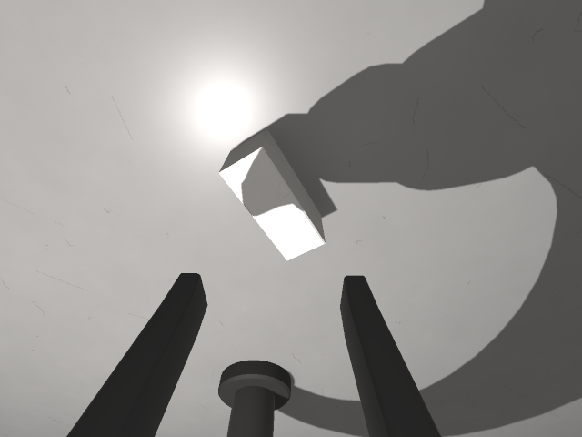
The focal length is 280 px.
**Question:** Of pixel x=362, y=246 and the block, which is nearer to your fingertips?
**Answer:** the block

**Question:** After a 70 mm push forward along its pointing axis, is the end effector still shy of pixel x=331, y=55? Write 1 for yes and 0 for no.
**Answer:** 1

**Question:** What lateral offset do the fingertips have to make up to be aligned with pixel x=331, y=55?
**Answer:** right by 30 mm

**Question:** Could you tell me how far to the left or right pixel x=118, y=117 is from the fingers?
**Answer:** left by 110 mm

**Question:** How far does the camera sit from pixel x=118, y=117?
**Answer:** 191 mm

